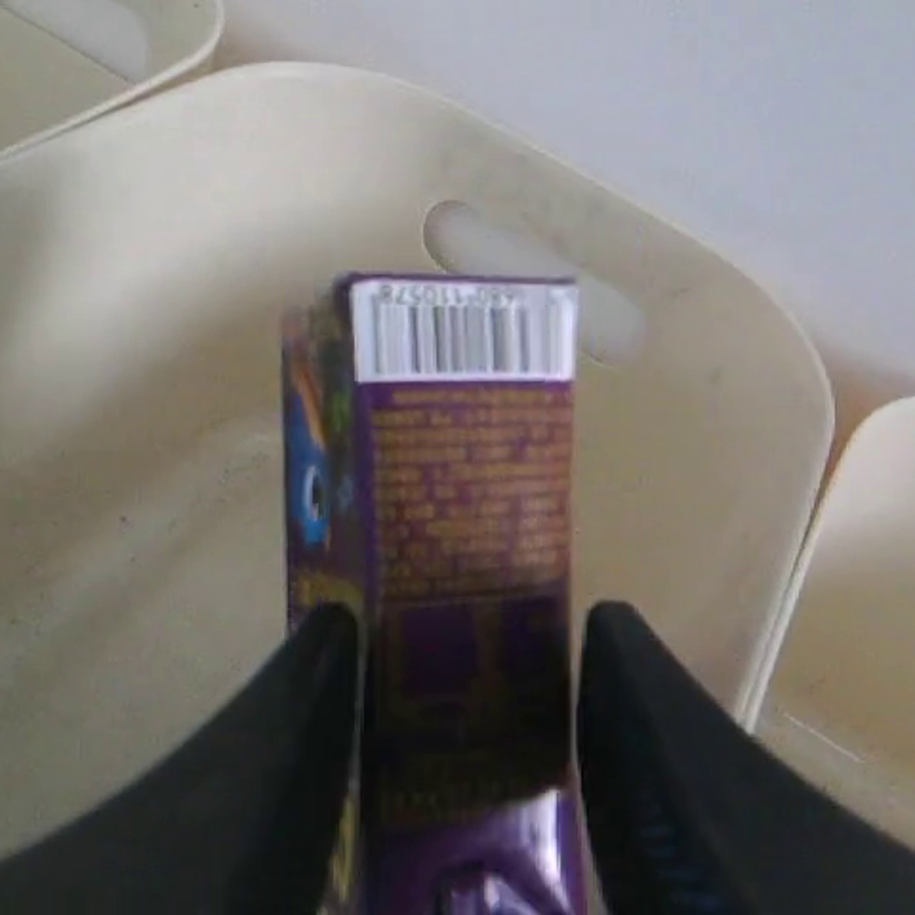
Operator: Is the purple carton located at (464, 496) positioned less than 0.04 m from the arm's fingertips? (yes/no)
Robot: yes
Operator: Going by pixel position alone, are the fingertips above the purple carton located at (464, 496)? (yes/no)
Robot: no
